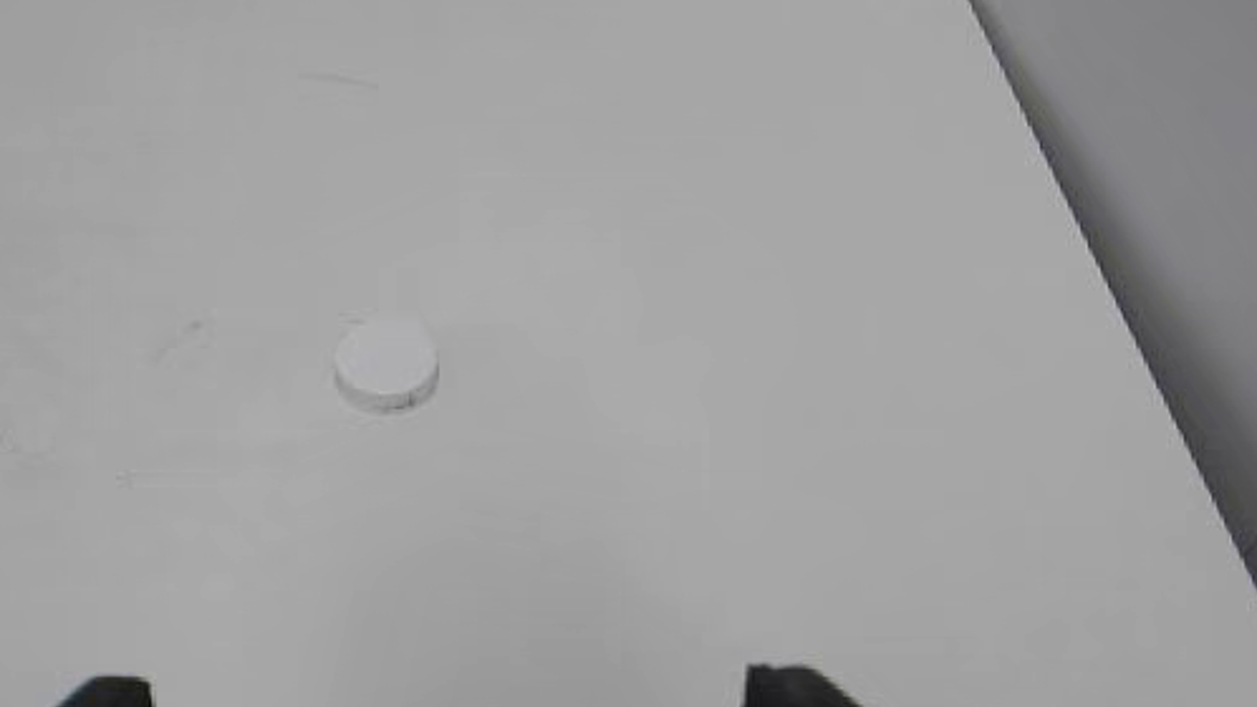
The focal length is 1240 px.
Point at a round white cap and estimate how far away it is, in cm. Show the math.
Pixel: (389, 354)
Opposite edges: (336, 363), (437, 363)
Span in pixels = 437 - 336 = 101 px
Real span ≈ 3.8 cm
Distance from the camera = focal length * real span / span in pixels = 1240 * 3.8 / 101 = 46.7 cm
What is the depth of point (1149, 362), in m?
0.535
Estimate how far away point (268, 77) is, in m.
0.585
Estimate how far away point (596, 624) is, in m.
0.410
